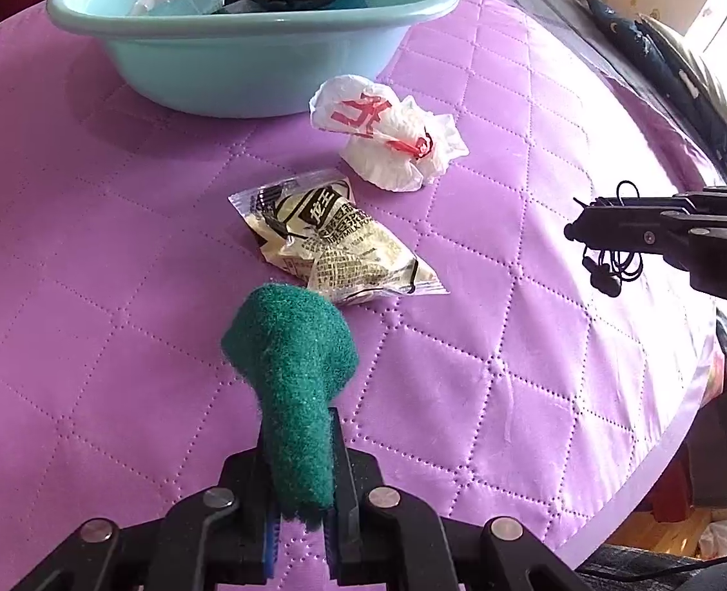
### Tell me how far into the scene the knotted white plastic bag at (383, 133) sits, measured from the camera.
about 189 mm

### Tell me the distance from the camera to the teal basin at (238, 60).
about 162 mm

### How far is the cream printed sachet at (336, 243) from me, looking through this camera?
about 178 mm

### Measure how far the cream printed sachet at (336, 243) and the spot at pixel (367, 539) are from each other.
about 133 mm

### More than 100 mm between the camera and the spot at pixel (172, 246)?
yes

